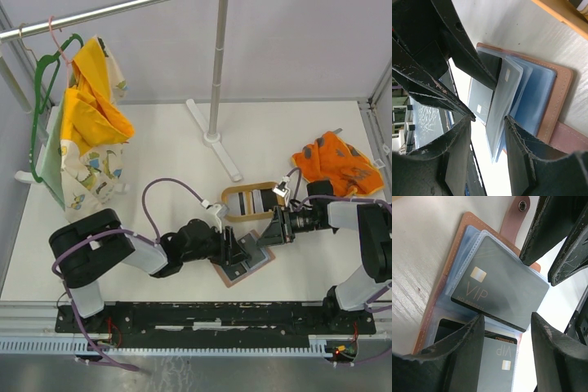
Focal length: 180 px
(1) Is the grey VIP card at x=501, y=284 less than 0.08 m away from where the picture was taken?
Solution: No.
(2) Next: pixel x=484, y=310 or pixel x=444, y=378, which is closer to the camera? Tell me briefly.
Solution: Of pixel x=484, y=310 and pixel x=444, y=378, the one in front from the camera's view is pixel x=444, y=378.
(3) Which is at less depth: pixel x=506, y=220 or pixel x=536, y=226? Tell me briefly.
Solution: Pixel x=506, y=220 and pixel x=536, y=226 differ in depth, and the closer of them is pixel x=536, y=226.
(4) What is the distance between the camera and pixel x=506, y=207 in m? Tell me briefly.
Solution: The depth of pixel x=506, y=207 is 0.184 m.
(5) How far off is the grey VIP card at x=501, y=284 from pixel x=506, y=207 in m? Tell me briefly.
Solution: Taking depth into account, pixel x=506, y=207 and the grey VIP card at x=501, y=284 are 0.092 m apart.
